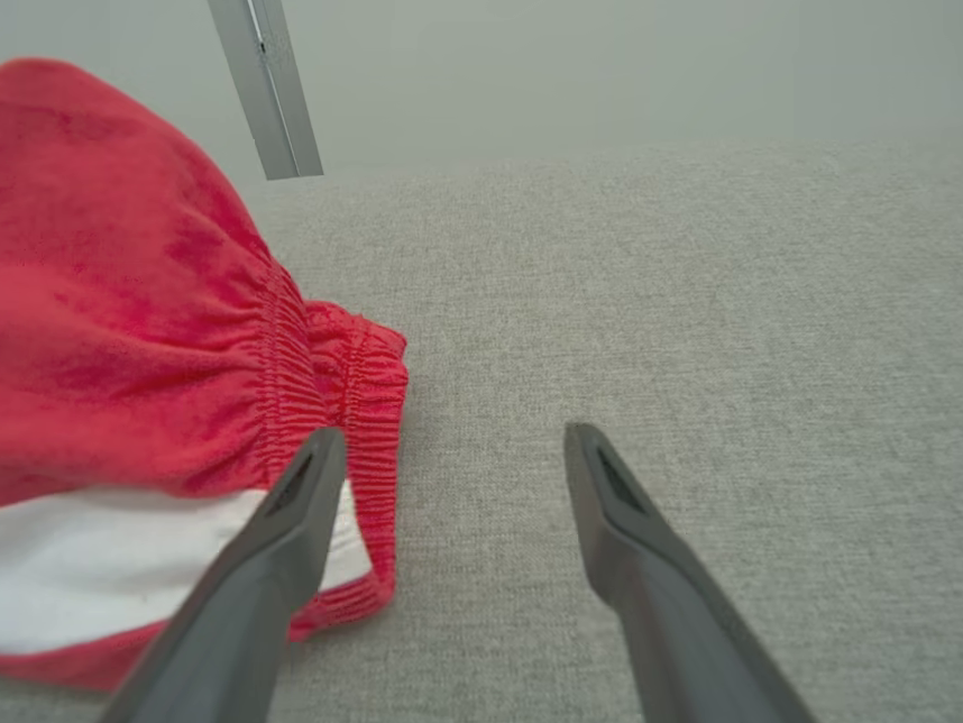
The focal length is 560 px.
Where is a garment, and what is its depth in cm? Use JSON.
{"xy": [37, 369], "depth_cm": 11.0}
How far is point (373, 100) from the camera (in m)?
0.60
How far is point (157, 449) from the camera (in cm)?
11.4
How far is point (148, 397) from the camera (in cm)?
11.8
